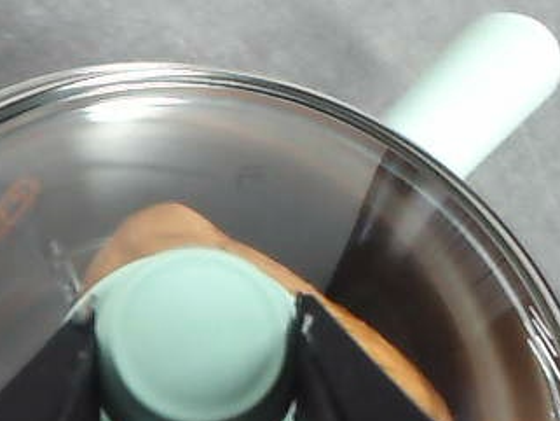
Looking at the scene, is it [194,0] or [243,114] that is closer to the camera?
[243,114]

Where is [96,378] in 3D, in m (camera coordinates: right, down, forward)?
(-0.025, 0.023, 0.111)

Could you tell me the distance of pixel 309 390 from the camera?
0.352 feet

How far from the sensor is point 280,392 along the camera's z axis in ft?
0.368

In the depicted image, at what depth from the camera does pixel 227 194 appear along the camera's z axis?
17.8 cm

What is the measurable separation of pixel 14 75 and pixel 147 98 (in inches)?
7.27

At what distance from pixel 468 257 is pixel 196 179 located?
61 mm

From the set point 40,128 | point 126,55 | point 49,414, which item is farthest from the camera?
point 126,55

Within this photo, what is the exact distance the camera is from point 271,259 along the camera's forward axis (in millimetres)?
179

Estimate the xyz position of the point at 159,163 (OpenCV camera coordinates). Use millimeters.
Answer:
(-27, -10, 175)

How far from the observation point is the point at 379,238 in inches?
7.01

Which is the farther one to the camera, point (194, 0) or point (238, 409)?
point (194, 0)

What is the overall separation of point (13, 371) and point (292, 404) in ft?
0.235

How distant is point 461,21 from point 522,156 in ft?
0.247

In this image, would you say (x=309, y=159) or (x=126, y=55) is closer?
(x=309, y=159)

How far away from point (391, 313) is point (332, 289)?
0.044 ft

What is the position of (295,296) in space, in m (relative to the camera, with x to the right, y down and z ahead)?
(0.002, 0.013, 0.124)

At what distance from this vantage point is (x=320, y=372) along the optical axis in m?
0.101

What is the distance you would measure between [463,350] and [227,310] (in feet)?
0.240

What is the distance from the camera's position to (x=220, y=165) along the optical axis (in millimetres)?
178

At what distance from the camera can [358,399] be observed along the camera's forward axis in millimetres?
94

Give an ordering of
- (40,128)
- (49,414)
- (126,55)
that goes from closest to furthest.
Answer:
(49,414), (40,128), (126,55)

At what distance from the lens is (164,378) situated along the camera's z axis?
4.30 inches
